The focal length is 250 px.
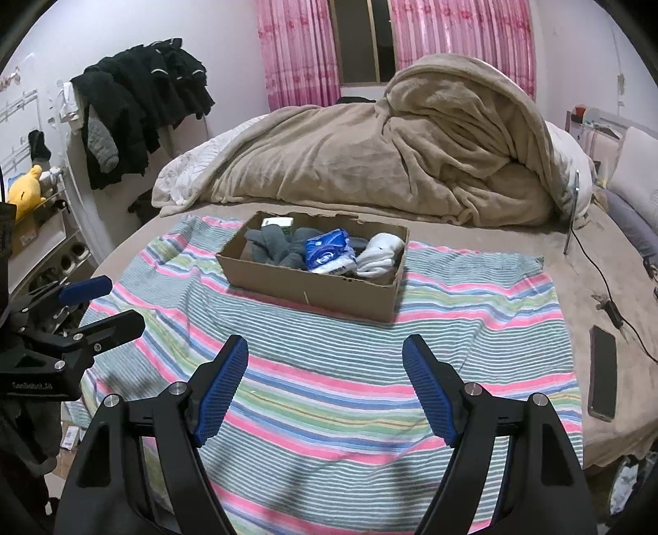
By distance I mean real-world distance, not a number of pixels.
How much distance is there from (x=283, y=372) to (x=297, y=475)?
123mm

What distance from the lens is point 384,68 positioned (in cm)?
211.8

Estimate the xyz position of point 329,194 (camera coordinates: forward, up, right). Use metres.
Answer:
(0.591, 0.180, 0.009)

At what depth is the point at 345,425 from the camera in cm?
22.1

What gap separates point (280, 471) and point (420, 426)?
0.480 feet

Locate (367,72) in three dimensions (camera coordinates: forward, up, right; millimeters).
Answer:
(2217, 2239, 479)

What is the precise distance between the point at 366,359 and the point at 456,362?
0.101 m

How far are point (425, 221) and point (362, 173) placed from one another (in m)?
0.177

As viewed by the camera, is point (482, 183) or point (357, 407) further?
point (482, 183)

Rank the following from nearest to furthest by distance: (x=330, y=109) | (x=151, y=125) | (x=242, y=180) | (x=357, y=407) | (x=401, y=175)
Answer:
(x=357, y=407), (x=401, y=175), (x=242, y=180), (x=330, y=109), (x=151, y=125)

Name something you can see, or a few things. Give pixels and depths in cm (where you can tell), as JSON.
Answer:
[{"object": "cardboard box", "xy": [312, 290], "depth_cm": 30.9}, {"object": "heaped beige duvet", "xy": [411, 156], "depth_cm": 49.0}, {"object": "striped cloth", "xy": [329, 370], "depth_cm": 26.7}, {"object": "blue tissue pack", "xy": [329, 251], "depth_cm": 31.2}, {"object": "phone", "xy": [602, 366]}]

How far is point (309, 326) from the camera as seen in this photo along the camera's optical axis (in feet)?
0.996

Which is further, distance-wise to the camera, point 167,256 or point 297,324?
point 167,256

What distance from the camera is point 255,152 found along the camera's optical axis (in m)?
0.650

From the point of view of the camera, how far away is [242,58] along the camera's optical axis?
1.972 metres

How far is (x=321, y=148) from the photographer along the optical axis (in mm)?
569

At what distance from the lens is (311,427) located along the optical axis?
0.751 feet

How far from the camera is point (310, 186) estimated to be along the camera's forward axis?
0.593 metres
